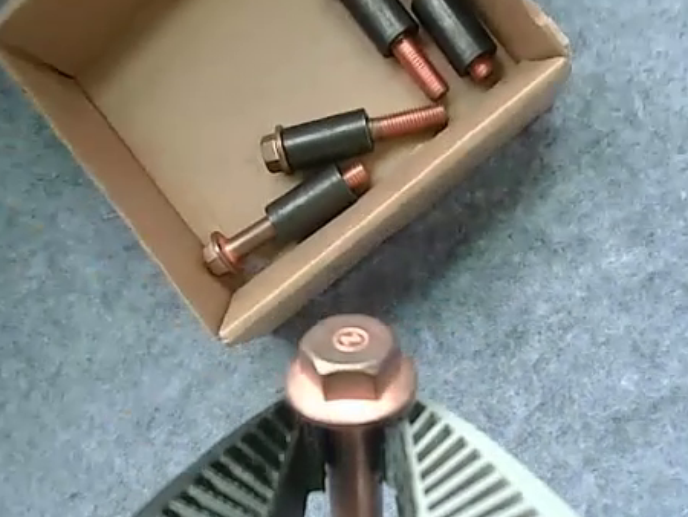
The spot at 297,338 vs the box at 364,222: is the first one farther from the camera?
Yes
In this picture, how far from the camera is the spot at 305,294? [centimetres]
Roughly 25.8 cm
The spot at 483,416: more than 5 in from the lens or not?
Yes
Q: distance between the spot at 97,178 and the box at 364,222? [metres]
Roughly 0.102 m
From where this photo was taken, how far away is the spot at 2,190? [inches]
Roughly 12.7 in
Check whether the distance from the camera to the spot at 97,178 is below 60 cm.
Yes
